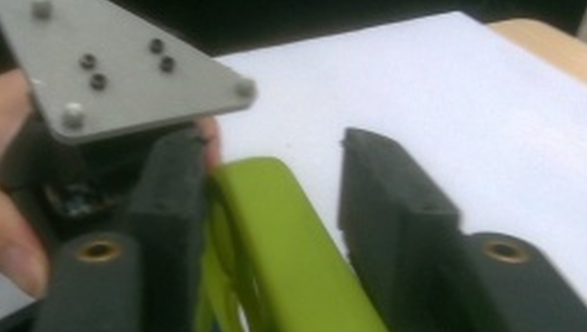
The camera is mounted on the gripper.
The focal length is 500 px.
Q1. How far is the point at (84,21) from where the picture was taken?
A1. 5.2 inches.

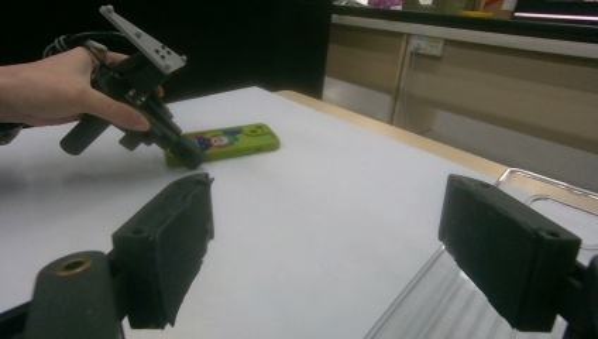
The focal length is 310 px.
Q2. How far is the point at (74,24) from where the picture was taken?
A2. 29.8 inches.

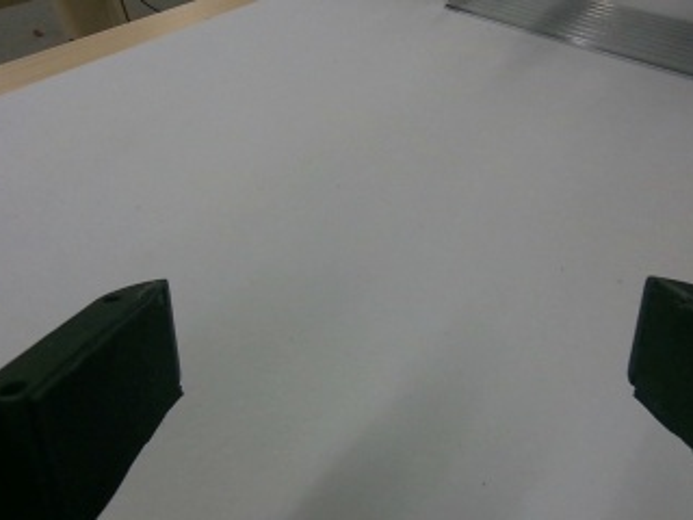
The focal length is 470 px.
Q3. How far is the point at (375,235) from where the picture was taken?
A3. 8.6 inches.

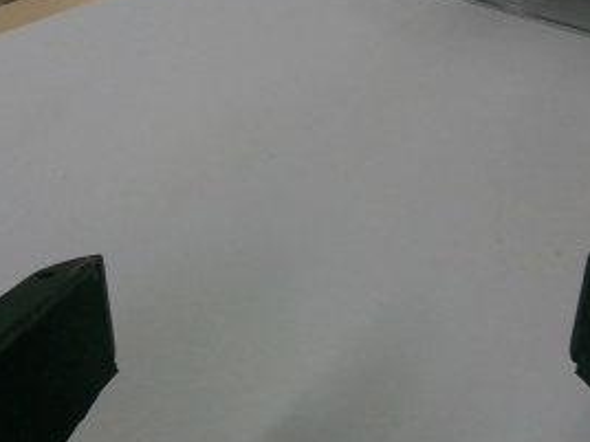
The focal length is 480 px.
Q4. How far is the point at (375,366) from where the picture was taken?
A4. 6.5 inches.

